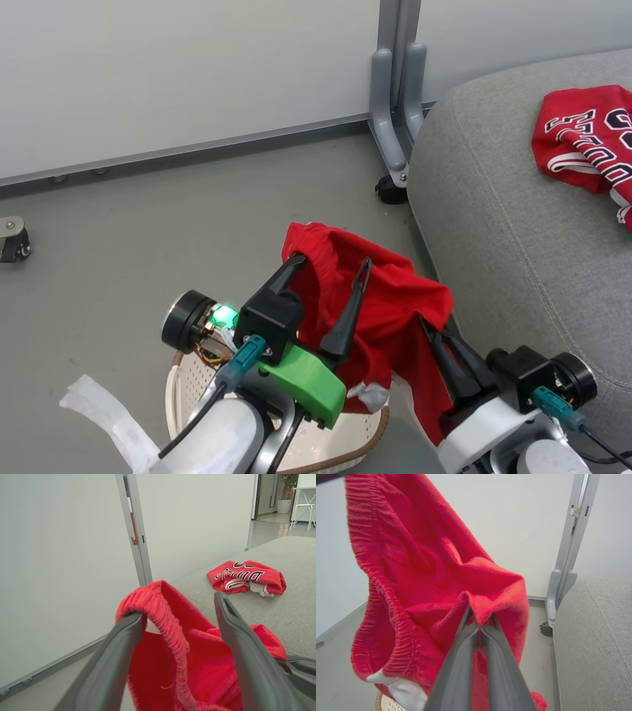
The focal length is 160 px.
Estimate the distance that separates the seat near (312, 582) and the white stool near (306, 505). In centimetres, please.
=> 331.4 cm.
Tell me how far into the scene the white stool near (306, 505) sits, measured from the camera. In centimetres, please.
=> 246.1 cm.
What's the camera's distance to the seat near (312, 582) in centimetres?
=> 46.3 cm.
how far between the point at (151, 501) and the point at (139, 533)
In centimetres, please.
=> 15.0 cm.
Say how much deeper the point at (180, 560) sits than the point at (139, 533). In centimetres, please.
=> 18.2 cm.
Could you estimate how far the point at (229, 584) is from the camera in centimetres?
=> 46.4 cm.
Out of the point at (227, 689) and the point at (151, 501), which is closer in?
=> The point at (227, 689).
